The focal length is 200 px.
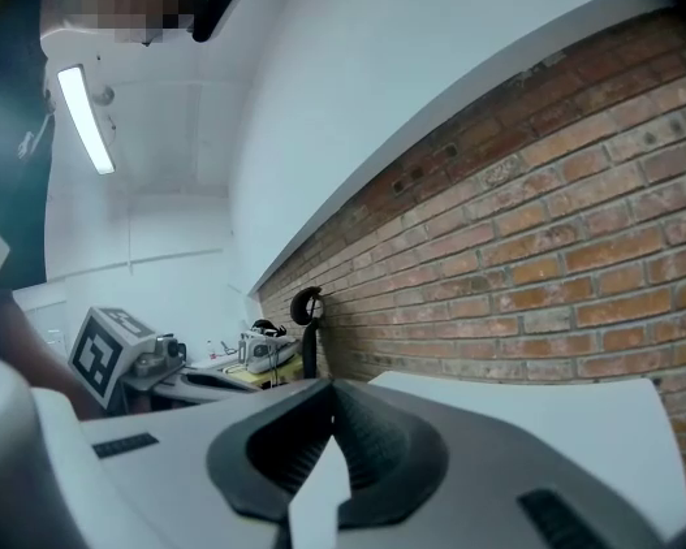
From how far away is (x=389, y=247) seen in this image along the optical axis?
0.643 m

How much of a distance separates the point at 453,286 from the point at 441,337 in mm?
156

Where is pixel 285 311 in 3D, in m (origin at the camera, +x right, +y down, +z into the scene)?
(-0.467, 0.299, 1.544)

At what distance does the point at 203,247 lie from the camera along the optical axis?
2.145 metres

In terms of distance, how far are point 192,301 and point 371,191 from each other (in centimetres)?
228.2

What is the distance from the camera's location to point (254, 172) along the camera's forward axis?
51.70 inches

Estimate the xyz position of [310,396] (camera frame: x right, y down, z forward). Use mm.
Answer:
(-17, 61, 88)

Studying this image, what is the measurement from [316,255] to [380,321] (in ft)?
1.645

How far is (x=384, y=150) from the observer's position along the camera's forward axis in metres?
0.468

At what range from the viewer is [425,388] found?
50.0cm

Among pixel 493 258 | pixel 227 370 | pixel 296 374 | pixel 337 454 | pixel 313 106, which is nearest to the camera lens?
pixel 337 454

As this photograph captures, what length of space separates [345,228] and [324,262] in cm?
23.3

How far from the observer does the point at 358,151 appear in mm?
507

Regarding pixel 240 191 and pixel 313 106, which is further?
pixel 240 191

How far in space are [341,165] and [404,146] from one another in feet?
0.649

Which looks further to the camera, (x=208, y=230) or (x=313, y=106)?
(x=208, y=230)

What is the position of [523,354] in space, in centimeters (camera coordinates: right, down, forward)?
(42.1, 18.0, 33.5)

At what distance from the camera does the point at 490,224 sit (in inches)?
15.35

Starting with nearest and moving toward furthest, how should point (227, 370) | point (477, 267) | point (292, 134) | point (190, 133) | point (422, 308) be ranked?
point (477, 267) → point (422, 308) → point (292, 134) → point (227, 370) → point (190, 133)

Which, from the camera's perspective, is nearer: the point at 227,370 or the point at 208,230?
the point at 227,370

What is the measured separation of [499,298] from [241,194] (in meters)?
2.084

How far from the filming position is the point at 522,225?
33.1 centimetres

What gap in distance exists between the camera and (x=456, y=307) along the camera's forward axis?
47.9cm
